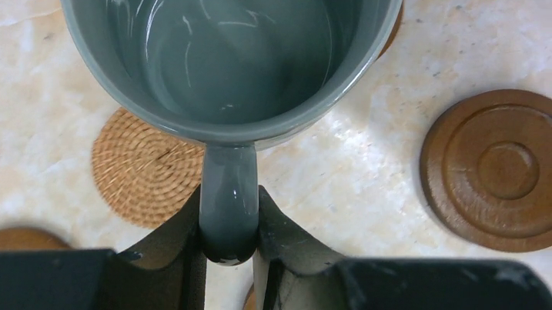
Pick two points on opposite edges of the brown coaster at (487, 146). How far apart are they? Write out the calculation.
True size: about 10.5 cm
Opposite edges: (485, 93), (485, 246)
Apparent size = 246 - 93 = 153 px
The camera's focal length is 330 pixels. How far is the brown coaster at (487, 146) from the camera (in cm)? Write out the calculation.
Distance from the camera = focal length * true size / apparent size = 330 * 10.5 / 153 = 22.6 cm
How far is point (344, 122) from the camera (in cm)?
24.0
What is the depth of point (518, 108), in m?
0.223
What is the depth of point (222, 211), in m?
0.097
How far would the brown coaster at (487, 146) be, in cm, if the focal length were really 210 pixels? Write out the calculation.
Distance from the camera = focal length * true size / apparent size = 210 * 10.5 / 153 = 14.4 cm
